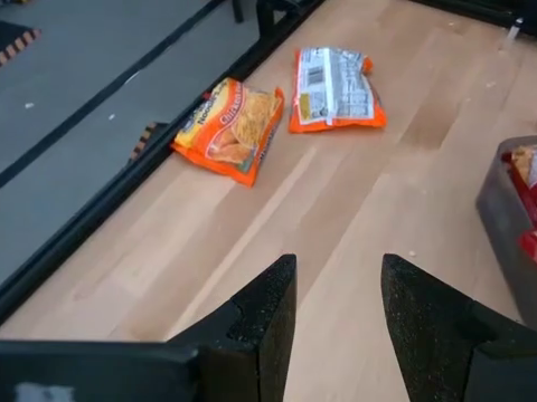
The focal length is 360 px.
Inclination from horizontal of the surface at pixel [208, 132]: 25 deg
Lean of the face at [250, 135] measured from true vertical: 55 deg
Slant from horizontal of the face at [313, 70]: 18 deg
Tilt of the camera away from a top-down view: 33 deg
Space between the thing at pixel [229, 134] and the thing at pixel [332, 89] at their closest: 11 mm
